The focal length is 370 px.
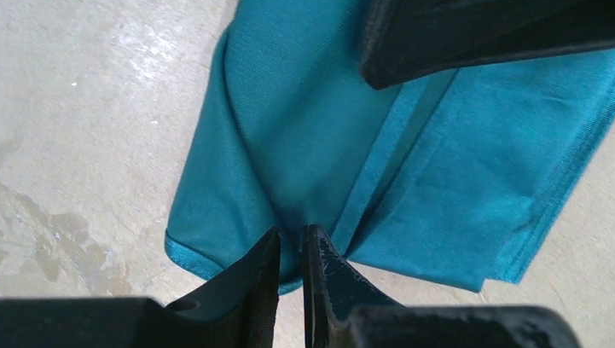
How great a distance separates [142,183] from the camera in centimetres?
17.3

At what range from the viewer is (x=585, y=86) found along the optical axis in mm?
139

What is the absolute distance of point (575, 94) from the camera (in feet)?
0.46

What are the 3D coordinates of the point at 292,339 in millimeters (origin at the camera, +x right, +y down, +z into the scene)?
(-9, 96, 214)

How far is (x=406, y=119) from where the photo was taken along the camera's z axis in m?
0.15

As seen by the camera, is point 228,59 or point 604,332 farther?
point 604,332

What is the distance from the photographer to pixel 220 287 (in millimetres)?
86

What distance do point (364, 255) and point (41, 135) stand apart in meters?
0.16

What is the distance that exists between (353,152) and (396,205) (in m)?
0.03

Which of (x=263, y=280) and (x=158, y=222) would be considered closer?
(x=263, y=280)

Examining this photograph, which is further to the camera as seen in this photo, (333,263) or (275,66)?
(275,66)

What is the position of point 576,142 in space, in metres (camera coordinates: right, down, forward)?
(0.113, -0.013, 0.150)

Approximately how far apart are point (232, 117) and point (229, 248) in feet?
0.18

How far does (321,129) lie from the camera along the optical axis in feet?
0.48

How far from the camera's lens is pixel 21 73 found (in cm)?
15.3

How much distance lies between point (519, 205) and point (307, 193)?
0.09 m

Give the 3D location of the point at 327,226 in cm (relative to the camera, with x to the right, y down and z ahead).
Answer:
(0.9, 2.3, 16.4)

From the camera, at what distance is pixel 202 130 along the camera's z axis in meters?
0.15

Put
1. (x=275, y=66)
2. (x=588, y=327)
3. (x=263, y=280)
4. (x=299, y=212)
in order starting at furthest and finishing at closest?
(x=588, y=327), (x=299, y=212), (x=275, y=66), (x=263, y=280)

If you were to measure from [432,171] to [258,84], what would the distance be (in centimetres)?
8.3

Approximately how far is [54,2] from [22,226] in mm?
112

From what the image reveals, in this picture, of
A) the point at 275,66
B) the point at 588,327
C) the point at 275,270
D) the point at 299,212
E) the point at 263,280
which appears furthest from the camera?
the point at 588,327

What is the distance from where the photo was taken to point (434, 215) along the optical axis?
0.17 meters
